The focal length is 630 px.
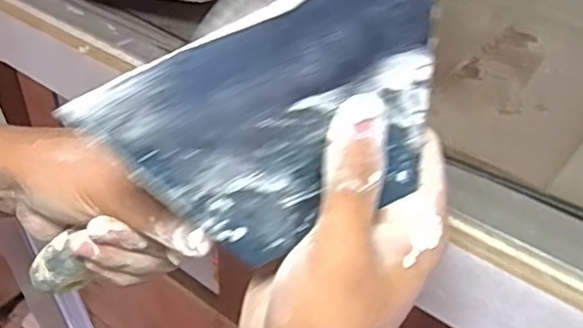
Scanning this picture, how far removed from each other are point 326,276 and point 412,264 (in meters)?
0.040

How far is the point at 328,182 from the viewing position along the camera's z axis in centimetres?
25.0

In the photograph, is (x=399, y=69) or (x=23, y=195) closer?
(x=399, y=69)

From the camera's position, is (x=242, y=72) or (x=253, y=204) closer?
(x=242, y=72)

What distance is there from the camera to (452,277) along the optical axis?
0.453 metres

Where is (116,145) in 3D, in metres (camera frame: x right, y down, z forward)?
(-0.065, -0.007, 0.228)

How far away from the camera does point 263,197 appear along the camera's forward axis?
256mm

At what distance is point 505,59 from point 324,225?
1.531ft

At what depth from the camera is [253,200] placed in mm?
256

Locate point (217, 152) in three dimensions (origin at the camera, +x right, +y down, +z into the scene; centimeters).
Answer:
(-2.9, -0.5, 24.2)

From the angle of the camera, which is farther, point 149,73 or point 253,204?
point 253,204

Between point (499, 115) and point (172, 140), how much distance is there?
434 millimetres

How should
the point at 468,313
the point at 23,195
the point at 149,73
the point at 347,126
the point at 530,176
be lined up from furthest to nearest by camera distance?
the point at 530,176 > the point at 468,313 > the point at 23,195 > the point at 347,126 > the point at 149,73

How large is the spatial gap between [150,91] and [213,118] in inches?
1.03

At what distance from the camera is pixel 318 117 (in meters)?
0.249

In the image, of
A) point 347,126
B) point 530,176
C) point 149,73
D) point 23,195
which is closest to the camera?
point 149,73

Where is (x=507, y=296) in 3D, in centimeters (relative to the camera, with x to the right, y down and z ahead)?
(13.8, 8.6, 43.1)

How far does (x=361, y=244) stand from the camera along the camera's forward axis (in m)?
0.248

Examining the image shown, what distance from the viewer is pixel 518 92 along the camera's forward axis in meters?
0.617

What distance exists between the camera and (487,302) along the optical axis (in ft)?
1.461

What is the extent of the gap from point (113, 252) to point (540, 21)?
0.586 metres

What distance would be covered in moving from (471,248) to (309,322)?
0.215m

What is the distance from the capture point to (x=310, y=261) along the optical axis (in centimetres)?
25.1
